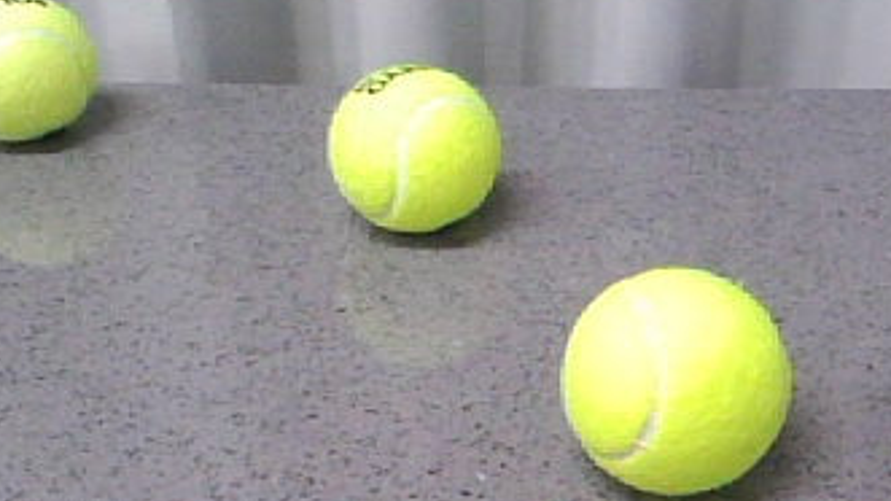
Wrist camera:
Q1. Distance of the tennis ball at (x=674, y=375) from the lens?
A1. 14.3 in

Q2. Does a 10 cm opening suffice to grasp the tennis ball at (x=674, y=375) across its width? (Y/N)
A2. Y

